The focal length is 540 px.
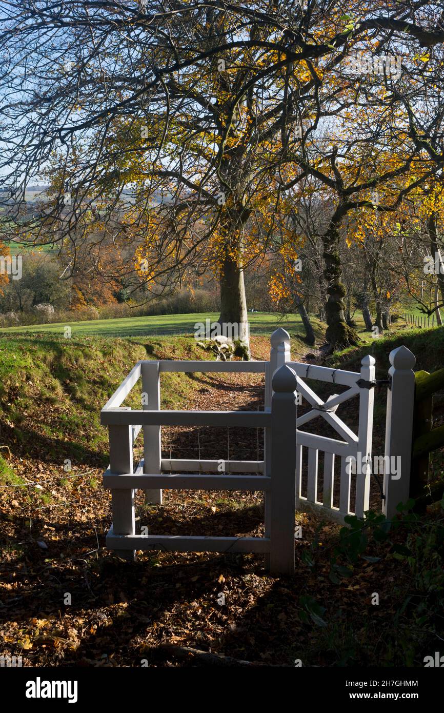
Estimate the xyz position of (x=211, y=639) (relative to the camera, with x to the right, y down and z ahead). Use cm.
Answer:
(-6, 167, 320)

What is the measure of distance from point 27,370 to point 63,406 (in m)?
0.76

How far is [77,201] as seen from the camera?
4871 millimetres

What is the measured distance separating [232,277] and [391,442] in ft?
39.4

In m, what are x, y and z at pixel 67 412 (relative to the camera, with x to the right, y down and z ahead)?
(-2.27, 0.82, 8.00)

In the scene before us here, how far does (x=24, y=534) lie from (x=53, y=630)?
1.62m

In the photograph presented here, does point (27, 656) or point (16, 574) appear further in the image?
point (16, 574)

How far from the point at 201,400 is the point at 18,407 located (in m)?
4.57

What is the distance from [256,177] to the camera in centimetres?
538

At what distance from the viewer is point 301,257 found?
2009 cm

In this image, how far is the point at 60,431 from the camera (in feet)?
24.5

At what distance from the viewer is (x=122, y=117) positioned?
21.8 feet

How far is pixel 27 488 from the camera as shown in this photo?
575 cm

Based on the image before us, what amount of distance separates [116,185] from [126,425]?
2.51 meters

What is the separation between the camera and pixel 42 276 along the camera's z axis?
29.2 meters

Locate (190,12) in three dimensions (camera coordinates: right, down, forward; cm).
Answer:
(-29, -319, 504)

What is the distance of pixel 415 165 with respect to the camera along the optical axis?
9.71 meters

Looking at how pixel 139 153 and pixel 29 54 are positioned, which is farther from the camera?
pixel 139 153

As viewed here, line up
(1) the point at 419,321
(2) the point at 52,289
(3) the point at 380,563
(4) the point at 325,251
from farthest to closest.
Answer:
(1) the point at 419,321, (2) the point at 52,289, (4) the point at 325,251, (3) the point at 380,563

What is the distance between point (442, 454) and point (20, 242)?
15.3 feet

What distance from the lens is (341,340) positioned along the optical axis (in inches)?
639
